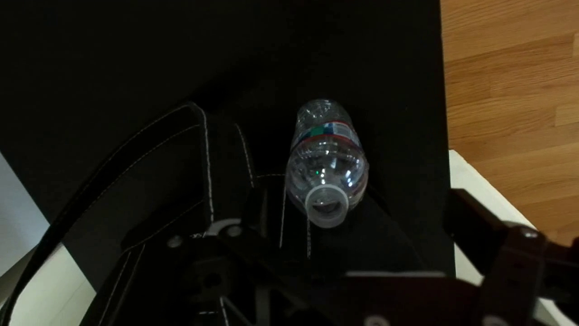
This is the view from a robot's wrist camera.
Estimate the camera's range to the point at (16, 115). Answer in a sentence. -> From where the picture was taken, the point at (16, 115) is about 39.9 centimeters away.
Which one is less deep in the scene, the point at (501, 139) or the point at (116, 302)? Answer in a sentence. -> Between the point at (501, 139) and the point at (116, 302), the one closer to the camera is the point at (116, 302).
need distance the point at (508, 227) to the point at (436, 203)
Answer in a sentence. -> The straight-line distance between the point at (508, 227) and the point at (436, 203) is 33.4 centimeters.
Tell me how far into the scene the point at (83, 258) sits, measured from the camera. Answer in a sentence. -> The point at (83, 258) has a depth from the camera of 49.4 centimeters.
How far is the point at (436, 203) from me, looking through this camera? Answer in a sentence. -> The camera sees the point at (436, 203) at a depth of 43.7 centimeters.
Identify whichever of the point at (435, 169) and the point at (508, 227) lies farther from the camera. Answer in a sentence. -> Given the point at (435, 169) and the point at (508, 227), the farther one from the lens is the point at (435, 169).
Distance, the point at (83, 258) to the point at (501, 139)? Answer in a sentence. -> The real-world distance between the point at (83, 258) and the point at (501, 139) is approximately 94.8 centimeters.
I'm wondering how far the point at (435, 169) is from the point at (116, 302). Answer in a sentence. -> The point at (435, 169) lies at a distance from the point at (116, 302) of about 40.3 centimeters.
